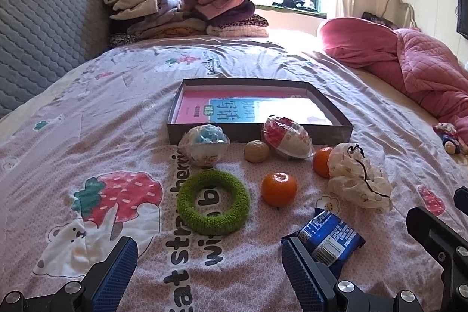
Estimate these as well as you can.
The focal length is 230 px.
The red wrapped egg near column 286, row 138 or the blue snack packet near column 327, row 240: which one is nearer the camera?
blue snack packet
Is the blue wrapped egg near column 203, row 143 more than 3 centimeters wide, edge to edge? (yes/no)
Yes
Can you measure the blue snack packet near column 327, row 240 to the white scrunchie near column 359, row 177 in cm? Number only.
8.6
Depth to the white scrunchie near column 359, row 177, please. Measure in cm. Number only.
21.5
